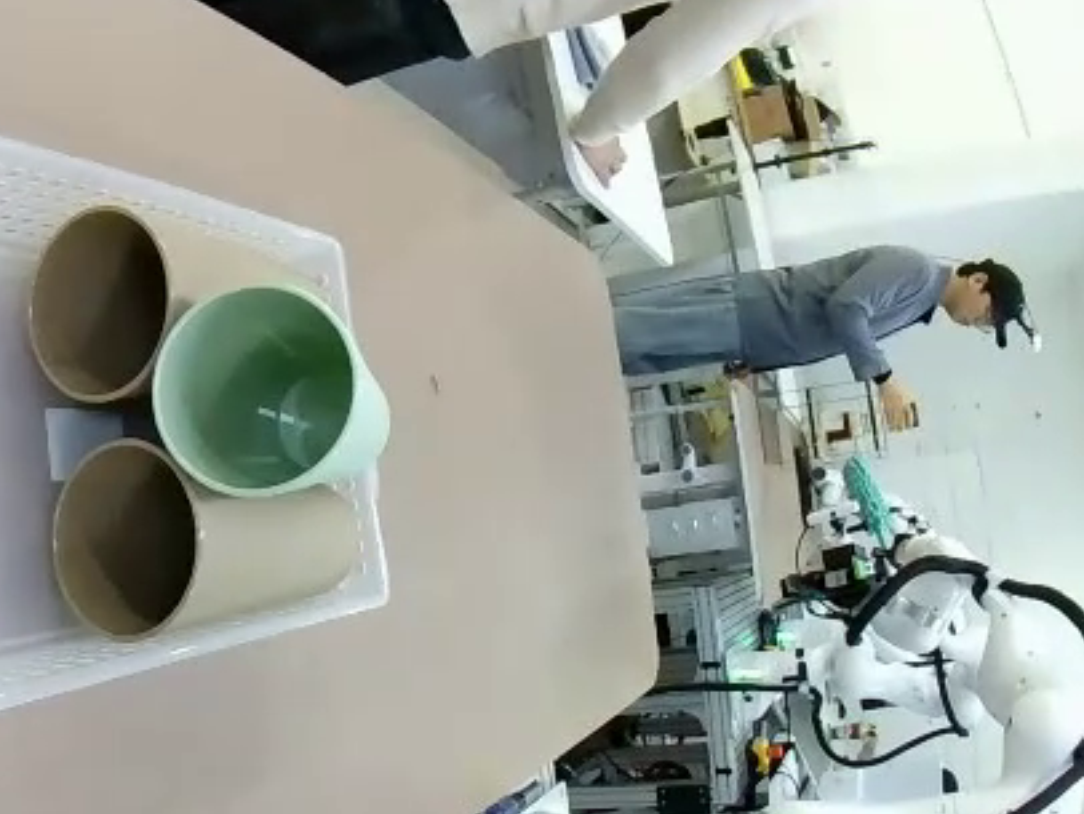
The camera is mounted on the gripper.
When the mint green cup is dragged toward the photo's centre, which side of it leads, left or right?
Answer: Right.
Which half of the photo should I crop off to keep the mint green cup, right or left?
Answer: Right.
